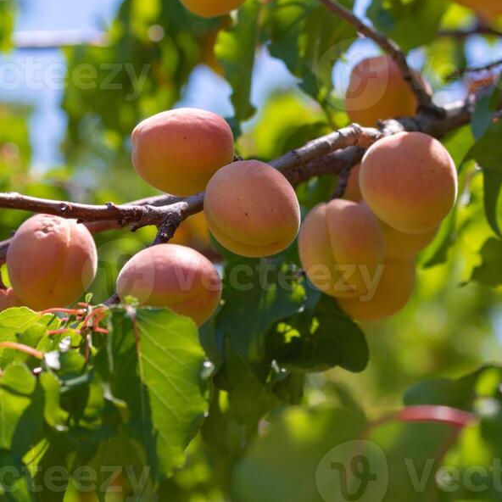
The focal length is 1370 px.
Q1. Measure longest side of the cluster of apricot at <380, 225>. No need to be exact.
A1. approx. 10 cm

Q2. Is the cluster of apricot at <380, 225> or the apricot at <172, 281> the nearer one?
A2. the apricot

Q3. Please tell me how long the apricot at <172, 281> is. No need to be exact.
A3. approx. 5 cm

